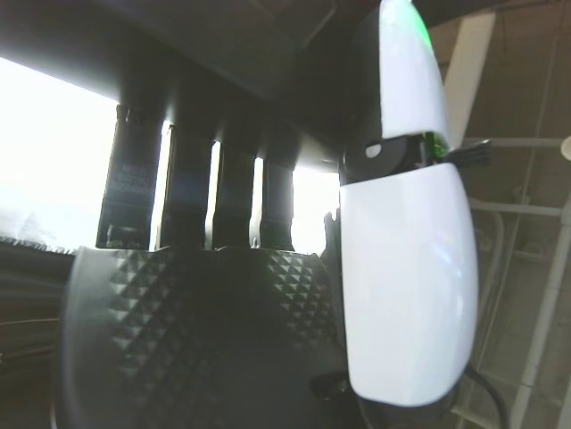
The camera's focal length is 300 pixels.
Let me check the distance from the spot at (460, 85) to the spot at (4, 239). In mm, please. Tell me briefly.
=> Straight line: 2330mm.
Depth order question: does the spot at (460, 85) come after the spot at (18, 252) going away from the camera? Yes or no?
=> yes
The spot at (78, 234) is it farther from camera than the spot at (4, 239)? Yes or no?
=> yes
